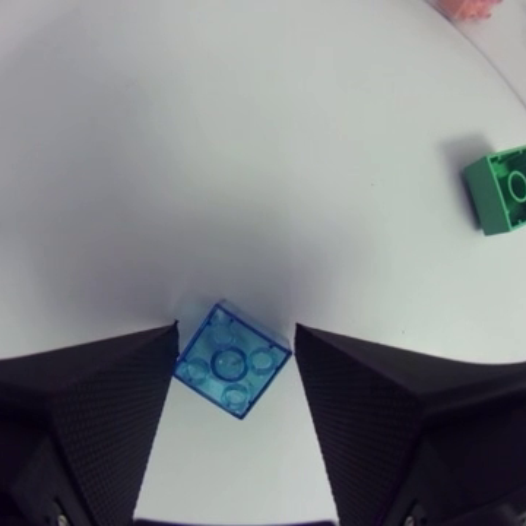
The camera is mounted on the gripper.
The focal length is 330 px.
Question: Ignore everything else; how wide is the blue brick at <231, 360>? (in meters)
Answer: 0.032 m

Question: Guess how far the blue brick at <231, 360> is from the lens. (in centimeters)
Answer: 11.3 cm

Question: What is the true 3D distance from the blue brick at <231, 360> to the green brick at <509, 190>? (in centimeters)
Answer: 13.0 cm

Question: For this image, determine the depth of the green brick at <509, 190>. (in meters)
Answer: 0.103 m

